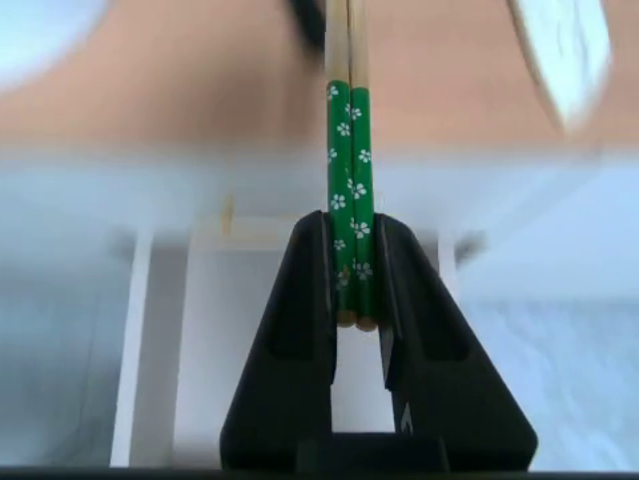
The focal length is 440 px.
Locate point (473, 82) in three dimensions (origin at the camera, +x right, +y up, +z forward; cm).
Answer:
(8.8, 9.1, 25.0)

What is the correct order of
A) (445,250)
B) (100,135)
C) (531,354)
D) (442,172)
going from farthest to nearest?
(531,354)
(445,250)
(442,172)
(100,135)

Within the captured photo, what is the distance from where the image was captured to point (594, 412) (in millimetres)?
904

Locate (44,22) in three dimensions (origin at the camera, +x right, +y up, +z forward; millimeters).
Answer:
(-132, 104, 206)

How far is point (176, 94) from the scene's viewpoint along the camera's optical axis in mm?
243

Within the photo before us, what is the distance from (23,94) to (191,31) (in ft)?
0.33

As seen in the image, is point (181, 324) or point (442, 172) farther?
point (181, 324)

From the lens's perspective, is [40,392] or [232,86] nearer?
[232,86]

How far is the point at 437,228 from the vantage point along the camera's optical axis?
453 millimetres

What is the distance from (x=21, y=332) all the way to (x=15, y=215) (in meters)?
0.79

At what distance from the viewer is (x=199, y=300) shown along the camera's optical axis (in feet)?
1.99

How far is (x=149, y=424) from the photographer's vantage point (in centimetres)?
47.3

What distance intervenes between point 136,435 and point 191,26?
1.265 feet

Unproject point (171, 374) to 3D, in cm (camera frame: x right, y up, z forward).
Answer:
(-18.5, -16.7, 54.2)

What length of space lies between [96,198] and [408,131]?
9.83 inches

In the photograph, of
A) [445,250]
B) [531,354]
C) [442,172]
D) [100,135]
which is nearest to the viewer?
[100,135]

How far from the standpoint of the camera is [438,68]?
252mm

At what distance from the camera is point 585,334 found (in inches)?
36.91

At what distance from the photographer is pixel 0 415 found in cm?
95.7

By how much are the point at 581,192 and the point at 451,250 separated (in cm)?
15.9

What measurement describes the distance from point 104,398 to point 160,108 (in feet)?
3.02

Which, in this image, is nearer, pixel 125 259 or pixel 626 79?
pixel 626 79

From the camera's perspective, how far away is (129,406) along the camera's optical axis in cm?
43.4
